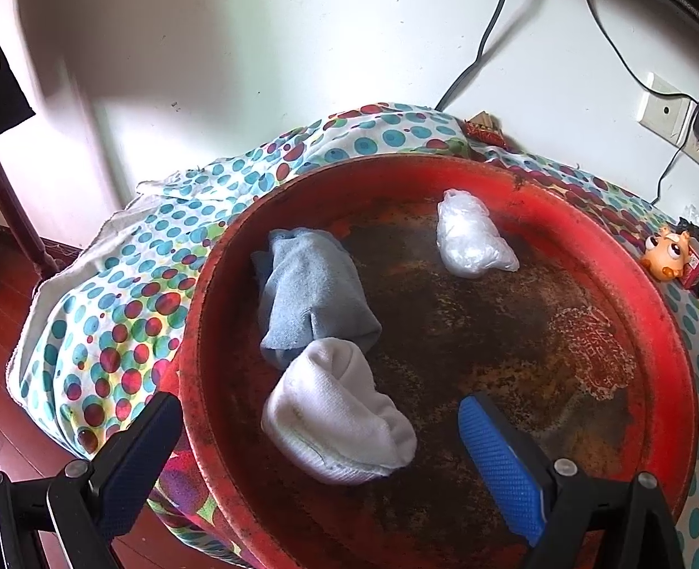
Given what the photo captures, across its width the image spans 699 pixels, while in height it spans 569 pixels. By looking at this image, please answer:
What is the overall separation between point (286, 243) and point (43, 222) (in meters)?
1.334

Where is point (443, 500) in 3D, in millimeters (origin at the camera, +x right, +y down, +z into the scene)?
(45, 98, 131)

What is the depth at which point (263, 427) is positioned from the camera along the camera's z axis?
0.402ft

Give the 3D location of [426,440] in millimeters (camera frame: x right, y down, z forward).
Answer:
(38, 75, 151)

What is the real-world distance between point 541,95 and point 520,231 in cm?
25.2

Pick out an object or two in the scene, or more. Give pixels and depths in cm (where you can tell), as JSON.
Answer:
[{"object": "round red tray", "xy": [668, 309]}, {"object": "polka-dot cloth", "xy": [128, 298], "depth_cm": 31.4}, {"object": "grey-blue sock roll", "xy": [311, 298], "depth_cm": 14.6}, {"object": "white sock roll", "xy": [334, 416], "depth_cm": 10.8}]

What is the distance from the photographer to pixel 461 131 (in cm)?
37.8

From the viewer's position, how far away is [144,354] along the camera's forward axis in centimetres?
28.8

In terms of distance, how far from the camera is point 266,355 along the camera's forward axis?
0.493 ft

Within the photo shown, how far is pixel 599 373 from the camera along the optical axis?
0.595ft

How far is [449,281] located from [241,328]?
5.42 inches

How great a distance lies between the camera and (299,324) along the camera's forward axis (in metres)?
0.140

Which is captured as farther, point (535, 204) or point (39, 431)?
point (39, 431)

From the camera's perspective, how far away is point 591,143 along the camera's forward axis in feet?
1.232

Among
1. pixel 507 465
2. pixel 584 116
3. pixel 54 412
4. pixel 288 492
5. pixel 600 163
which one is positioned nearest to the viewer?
pixel 507 465

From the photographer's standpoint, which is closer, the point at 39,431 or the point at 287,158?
the point at 287,158

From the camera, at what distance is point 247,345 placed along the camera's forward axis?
7.05 inches

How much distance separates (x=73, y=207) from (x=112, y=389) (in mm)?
862
